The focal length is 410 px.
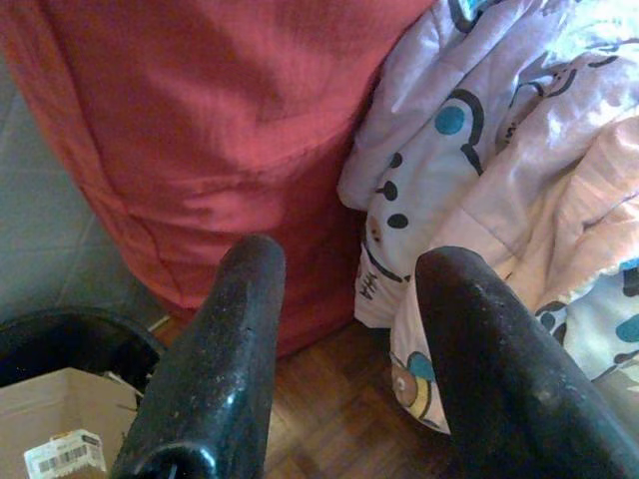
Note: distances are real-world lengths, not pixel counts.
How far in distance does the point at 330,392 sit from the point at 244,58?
591 mm

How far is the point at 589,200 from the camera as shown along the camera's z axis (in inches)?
10.97

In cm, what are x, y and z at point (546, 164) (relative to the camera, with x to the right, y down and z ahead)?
(17.2, -5.9, 30.5)

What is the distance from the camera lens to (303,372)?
69.9 centimetres

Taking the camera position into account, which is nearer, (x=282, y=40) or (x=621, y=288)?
(x=282, y=40)

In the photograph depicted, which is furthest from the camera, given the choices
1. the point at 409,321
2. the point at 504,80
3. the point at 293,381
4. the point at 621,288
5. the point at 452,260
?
the point at 293,381

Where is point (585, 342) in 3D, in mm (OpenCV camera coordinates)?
(196, 74, 296)

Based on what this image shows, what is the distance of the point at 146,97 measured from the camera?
0.700 feet

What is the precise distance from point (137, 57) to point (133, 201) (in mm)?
132

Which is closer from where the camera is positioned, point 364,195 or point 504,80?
point 504,80

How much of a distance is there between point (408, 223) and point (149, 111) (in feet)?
0.870

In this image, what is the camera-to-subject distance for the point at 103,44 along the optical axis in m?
0.182

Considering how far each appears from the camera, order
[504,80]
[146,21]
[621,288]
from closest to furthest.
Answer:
[146,21]
[621,288]
[504,80]

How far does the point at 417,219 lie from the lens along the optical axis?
398mm

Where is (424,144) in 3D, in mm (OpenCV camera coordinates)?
(96, -90, 370)

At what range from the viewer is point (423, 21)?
0.325 meters

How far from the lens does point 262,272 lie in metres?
0.084

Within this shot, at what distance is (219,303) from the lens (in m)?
0.070

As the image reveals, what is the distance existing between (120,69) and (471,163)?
0.283 m

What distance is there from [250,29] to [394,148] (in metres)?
0.216

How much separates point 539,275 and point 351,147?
0.219m

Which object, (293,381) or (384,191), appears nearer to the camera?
(384,191)

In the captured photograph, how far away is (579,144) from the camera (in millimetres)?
296
